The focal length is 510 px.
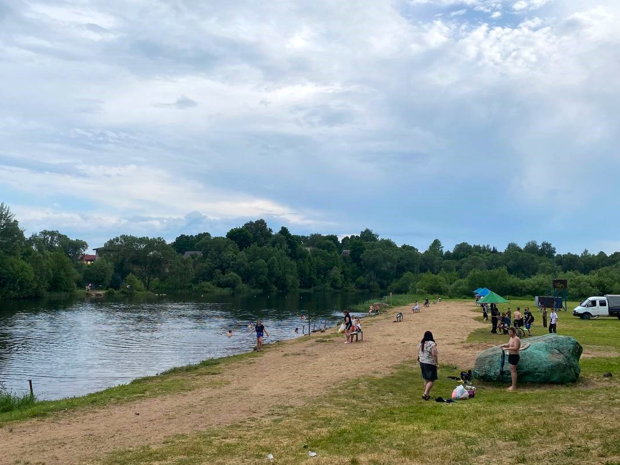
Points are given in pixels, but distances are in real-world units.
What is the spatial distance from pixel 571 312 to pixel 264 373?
4054 centimetres

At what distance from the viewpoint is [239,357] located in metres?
28.0

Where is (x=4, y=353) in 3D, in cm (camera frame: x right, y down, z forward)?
(-2008, 797, 3419)

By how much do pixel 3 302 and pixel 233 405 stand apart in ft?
264

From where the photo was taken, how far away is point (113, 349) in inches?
1446

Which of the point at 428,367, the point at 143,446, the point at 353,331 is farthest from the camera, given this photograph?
the point at 353,331

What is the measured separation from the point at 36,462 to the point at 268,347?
74.3 ft

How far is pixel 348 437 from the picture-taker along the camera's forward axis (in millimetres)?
10619

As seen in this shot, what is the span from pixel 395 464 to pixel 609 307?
144 feet

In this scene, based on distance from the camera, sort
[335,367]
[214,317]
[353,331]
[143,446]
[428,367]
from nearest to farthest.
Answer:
1. [143,446]
2. [428,367]
3. [335,367]
4. [353,331]
5. [214,317]

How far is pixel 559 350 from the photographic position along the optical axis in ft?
53.0

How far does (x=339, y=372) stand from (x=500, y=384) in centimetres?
624

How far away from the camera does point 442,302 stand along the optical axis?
78.6 meters

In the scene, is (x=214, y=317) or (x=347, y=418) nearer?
(x=347, y=418)

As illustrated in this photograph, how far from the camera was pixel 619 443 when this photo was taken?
822 centimetres

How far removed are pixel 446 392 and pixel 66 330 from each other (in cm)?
4170

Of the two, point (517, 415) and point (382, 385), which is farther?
point (382, 385)

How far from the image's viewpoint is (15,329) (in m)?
47.6

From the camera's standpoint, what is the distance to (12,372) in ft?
92.5

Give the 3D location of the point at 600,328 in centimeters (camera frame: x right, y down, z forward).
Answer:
(1964, 652, 3383)

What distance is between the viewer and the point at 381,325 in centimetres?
4209

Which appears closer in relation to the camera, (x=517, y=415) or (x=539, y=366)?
(x=517, y=415)

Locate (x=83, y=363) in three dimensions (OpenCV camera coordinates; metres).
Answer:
(-13.49, 7.86, 30.92)
